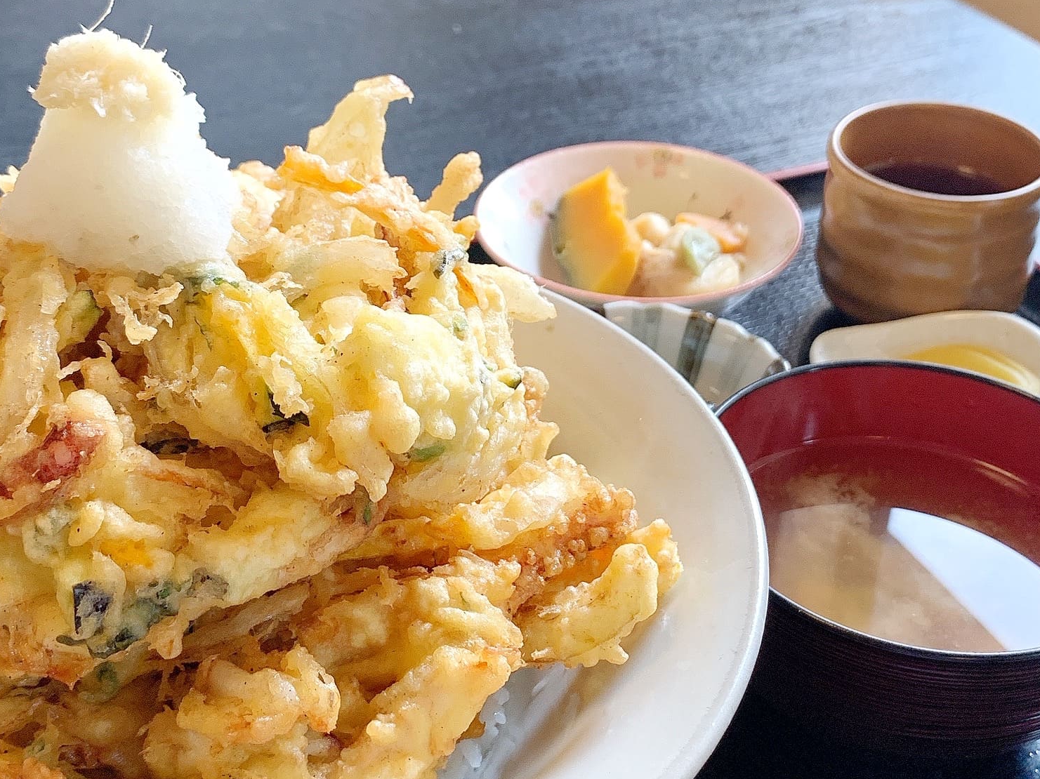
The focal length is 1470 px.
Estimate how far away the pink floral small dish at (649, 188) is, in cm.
61.1
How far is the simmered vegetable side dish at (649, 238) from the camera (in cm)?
57.9
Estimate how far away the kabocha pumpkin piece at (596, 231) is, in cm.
58.4
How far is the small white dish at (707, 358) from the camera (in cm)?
51.5
